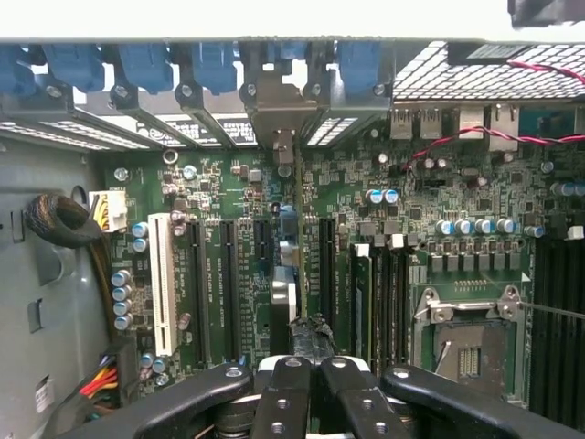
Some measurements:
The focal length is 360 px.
Q1. depth of point (366, 329) relative to point (42, 240), how much more
Roughly is fine. Don't use digits.
A1. four centimetres

